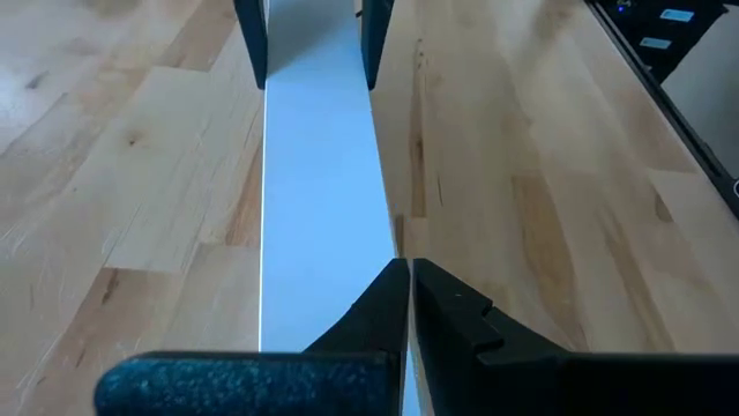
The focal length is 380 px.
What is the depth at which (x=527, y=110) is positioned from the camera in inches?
12.72

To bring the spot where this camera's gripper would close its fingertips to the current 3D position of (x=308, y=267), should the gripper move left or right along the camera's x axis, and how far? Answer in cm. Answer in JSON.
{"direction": "left", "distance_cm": 3.2}

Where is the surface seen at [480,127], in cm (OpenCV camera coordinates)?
(8.8, -6.7, 30.1)

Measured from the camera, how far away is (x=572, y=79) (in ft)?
1.20

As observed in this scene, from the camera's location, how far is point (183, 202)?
224mm

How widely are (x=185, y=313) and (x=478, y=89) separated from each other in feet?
0.94

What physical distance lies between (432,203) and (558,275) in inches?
3.42

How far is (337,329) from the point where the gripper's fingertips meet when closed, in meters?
0.05

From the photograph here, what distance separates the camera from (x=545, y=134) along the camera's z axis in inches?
12.00

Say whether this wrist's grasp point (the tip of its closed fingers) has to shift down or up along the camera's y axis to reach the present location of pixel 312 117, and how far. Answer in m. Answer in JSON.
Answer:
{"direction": "up", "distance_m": 0.061}

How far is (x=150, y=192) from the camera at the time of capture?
0.741 feet

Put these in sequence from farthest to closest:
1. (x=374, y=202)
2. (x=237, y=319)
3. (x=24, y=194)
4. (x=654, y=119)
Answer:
(x=654, y=119)
(x=24, y=194)
(x=237, y=319)
(x=374, y=202)

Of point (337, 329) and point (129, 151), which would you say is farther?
point (129, 151)

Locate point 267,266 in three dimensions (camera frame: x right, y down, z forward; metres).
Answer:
(-0.037, 0.019, 0.131)

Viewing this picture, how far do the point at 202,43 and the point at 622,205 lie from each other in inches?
14.43

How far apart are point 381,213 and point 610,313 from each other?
0.16m

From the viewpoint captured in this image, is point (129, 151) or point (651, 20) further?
point (651, 20)

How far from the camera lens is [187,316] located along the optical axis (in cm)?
18.3

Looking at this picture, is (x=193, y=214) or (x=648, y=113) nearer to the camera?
(x=193, y=214)

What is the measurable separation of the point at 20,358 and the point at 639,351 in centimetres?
30.0

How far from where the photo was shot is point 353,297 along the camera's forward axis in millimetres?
129

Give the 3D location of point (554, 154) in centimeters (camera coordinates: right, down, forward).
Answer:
(14.3, -4.5, 29.1)

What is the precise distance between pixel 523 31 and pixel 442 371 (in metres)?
0.44

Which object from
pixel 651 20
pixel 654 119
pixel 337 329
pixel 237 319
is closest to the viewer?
pixel 337 329

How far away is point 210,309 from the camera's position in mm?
186

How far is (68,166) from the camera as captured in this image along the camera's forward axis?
23.1 cm

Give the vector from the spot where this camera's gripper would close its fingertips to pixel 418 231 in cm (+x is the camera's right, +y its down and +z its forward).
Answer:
(1.8, -0.7, 12.0)
